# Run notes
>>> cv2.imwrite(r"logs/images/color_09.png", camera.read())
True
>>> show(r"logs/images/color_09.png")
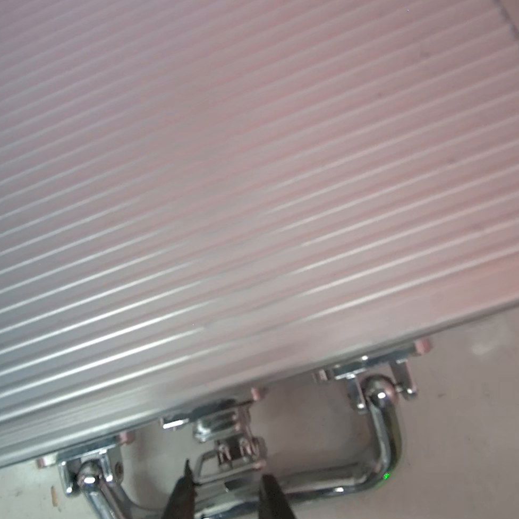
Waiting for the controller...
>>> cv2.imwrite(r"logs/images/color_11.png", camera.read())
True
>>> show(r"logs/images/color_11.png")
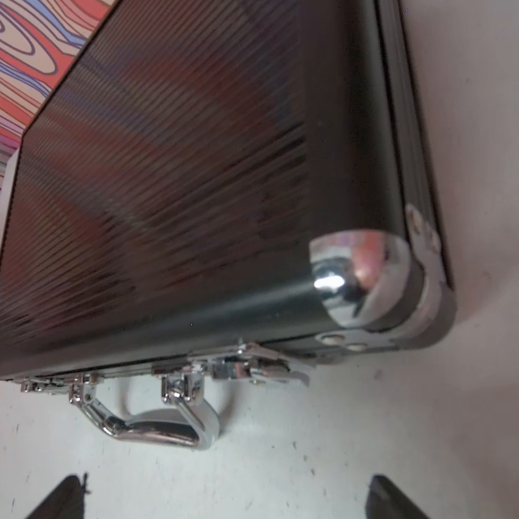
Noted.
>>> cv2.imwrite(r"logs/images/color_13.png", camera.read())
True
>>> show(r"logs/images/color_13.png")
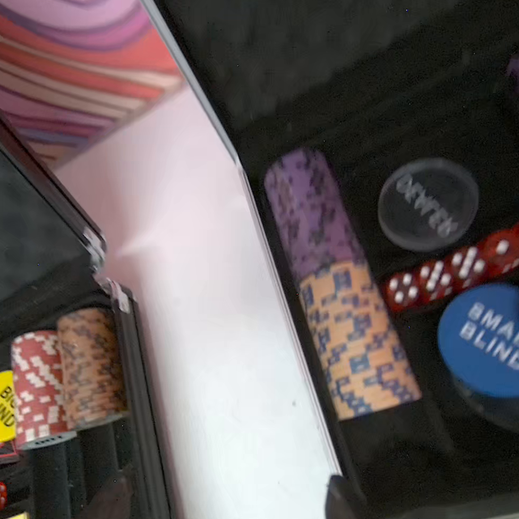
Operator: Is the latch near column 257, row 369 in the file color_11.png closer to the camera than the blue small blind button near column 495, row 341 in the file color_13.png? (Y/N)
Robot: Y
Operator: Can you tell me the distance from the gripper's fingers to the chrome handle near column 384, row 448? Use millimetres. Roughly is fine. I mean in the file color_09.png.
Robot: 62 millimeters
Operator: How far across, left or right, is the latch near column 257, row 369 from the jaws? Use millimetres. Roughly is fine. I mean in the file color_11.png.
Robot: right by 9 millimeters
